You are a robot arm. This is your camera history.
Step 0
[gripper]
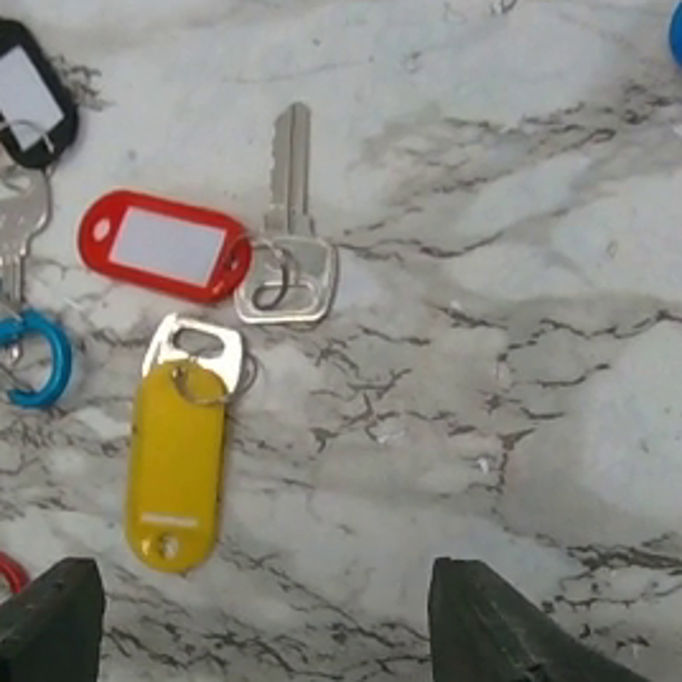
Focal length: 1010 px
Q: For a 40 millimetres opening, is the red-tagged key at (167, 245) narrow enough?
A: yes
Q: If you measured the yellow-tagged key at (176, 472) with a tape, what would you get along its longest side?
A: 58 millimetres
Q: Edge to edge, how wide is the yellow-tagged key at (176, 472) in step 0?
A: 21 millimetres
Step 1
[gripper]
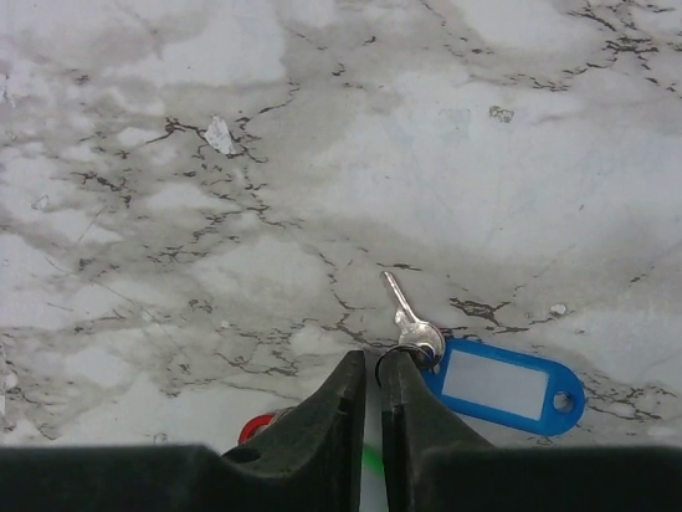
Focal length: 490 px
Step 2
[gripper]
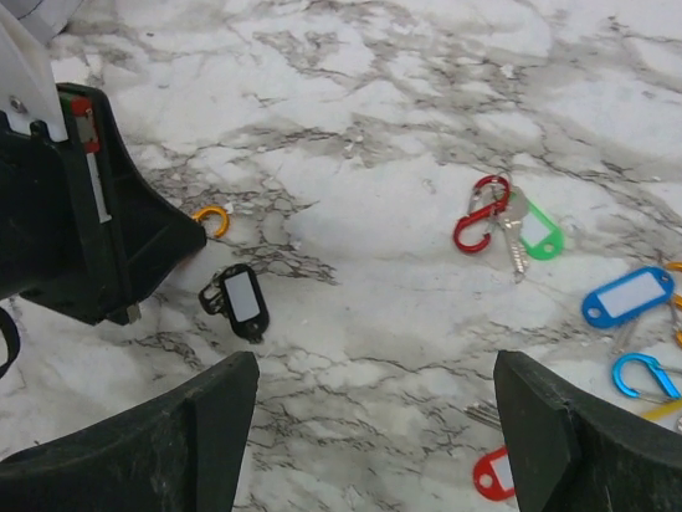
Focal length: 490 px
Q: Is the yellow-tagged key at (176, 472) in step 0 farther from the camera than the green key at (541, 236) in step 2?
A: no
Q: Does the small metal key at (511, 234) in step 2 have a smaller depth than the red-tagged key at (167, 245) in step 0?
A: no
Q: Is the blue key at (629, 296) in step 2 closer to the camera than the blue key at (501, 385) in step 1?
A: no
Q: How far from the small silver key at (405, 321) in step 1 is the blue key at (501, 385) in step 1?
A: 35 millimetres
